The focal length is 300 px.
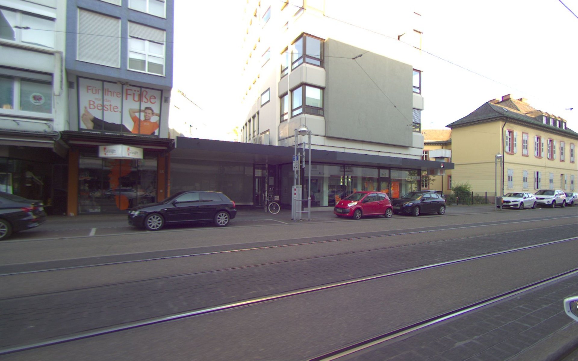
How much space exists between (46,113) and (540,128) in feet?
158

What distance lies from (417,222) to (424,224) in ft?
5.13

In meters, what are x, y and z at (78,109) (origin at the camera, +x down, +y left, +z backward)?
(-3.35, 10.13, -14.13)

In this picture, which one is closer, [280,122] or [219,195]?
[219,195]

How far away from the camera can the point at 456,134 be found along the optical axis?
35.5 metres

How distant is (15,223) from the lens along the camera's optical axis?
8771 millimetres

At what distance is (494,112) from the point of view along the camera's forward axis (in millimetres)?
31190

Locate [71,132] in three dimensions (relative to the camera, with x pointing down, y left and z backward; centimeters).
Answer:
(-201, 919, -1239)

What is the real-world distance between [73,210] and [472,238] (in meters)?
16.8

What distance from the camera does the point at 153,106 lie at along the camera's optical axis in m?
15.6

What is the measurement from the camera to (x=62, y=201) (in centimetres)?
1476

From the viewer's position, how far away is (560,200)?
2995 cm

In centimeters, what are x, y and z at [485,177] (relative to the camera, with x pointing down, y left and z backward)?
(-55, -2139, -3267)

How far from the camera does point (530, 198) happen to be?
26.7 m

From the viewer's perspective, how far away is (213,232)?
1000cm

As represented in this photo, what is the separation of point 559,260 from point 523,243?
6.23 ft

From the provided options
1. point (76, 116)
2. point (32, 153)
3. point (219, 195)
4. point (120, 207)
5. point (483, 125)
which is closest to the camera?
point (219, 195)

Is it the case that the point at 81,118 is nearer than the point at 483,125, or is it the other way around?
the point at 81,118

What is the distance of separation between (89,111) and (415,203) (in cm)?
1853

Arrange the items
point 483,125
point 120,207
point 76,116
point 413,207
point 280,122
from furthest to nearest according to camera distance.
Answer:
1. point 483,125
2. point 280,122
3. point 413,207
4. point 120,207
5. point 76,116

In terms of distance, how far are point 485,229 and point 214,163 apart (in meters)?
14.6

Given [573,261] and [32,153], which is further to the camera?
[32,153]

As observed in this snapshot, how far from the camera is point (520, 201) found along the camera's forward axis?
2568 cm
